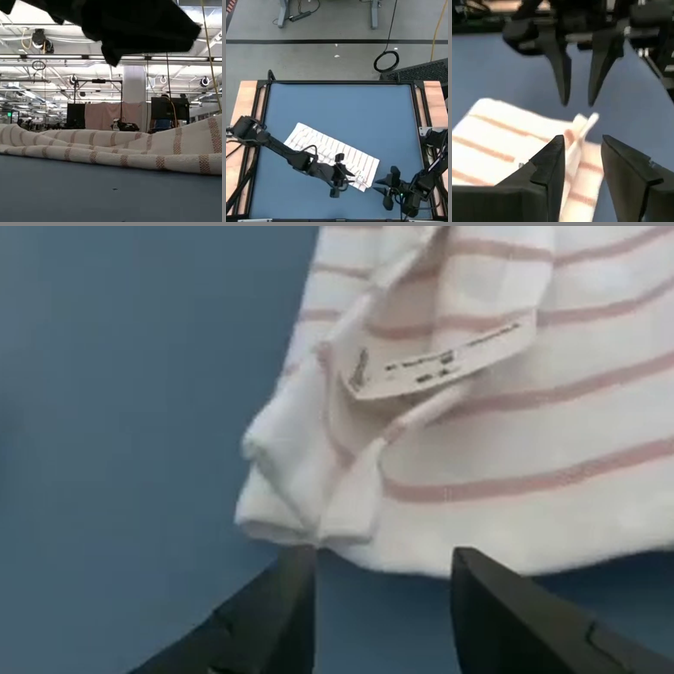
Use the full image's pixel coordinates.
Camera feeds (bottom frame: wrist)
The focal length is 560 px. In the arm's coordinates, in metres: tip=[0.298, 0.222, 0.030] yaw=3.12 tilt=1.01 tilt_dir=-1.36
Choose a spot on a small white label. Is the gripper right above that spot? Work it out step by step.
Small white label: at (436, 363)
Spot straight below the gripper: (433, 632)
Offset right in the image ~ 0.012 m
Offset up in the image ~ 0.076 m
Image right, in the arm's axes = (cos(yaw), sin(yaw)) = (cos(3.12), sin(3.12)) = (-1.000, 0.022)
Image up, in the arm's axes = (-sin(yaw), cos(yaw)) = (-0.022, -1.000)
Move = offset right * image right + offset up * image up = 0.012 * (-1.000, 0.022) + 0.076 * (-0.022, -1.000) = (-0.014, -0.076) m
Goal = tip + move = (0.298, 0.222) + (-0.014, -0.076) = (0.284, 0.146) m
Distance to move = sqrt((-0.014)**2 + (-0.076)**2) = 0.077 m
Lined up (within 0.02 m)? 0.077 >= 0.02, so no
